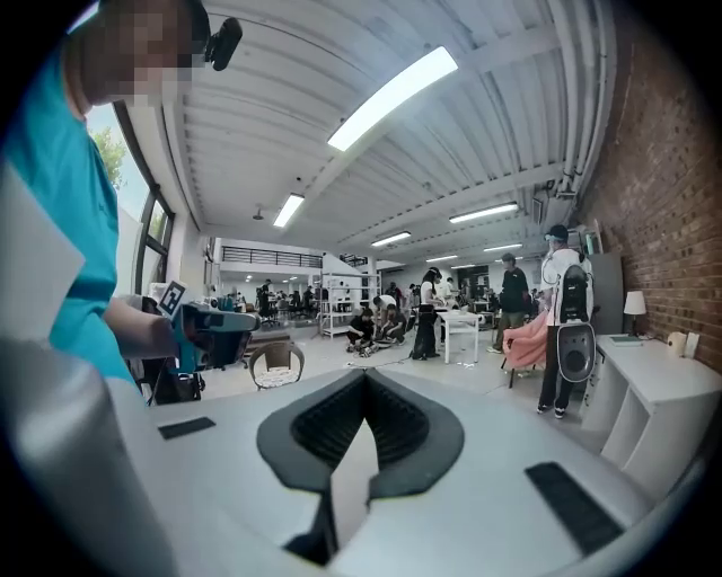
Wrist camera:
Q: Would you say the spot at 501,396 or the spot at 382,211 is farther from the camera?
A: My answer is the spot at 382,211.
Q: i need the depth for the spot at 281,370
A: The camera is 5.2 ft from the spot at 281,370.
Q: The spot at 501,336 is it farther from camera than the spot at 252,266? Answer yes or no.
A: No
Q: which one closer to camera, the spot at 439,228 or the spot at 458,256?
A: The spot at 439,228, I think.
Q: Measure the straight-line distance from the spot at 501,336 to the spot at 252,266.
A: approx 20.8 ft
